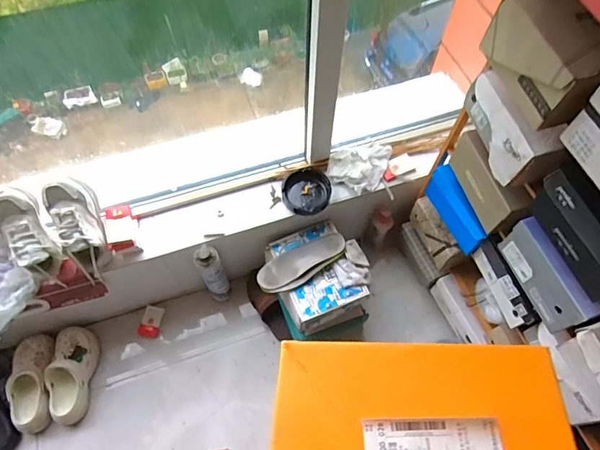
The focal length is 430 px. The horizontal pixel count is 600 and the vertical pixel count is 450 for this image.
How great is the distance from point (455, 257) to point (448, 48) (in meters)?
0.778

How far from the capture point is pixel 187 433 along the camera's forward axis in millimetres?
1192

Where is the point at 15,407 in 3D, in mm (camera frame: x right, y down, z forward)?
(-768, 493, 1151)

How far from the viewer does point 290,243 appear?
1233mm

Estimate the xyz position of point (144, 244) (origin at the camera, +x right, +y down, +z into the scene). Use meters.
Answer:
(-0.409, 0.052, 1.122)

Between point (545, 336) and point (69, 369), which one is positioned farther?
point (69, 369)

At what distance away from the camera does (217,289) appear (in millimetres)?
1267

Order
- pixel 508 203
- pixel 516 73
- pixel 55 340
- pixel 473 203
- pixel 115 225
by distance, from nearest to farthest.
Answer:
pixel 516 73 < pixel 508 203 < pixel 473 203 < pixel 115 225 < pixel 55 340

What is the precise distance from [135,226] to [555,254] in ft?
3.221

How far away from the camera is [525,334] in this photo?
3.218 ft

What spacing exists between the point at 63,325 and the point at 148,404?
342mm

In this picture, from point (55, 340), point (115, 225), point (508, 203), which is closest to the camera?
point (508, 203)

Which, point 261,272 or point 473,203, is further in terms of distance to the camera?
point 261,272

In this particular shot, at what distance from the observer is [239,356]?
1.288 metres

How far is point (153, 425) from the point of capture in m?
1.207

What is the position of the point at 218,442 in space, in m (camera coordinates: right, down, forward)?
(-0.223, 0.598, 1.174)

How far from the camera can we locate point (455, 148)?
101.3 centimetres

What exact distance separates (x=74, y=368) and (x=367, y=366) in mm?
1028

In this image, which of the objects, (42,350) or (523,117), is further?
(42,350)

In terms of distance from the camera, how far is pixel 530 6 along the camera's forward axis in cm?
64.4

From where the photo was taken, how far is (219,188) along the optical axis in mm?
1233

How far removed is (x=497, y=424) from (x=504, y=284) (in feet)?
2.049

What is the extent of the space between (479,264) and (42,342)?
4.021ft
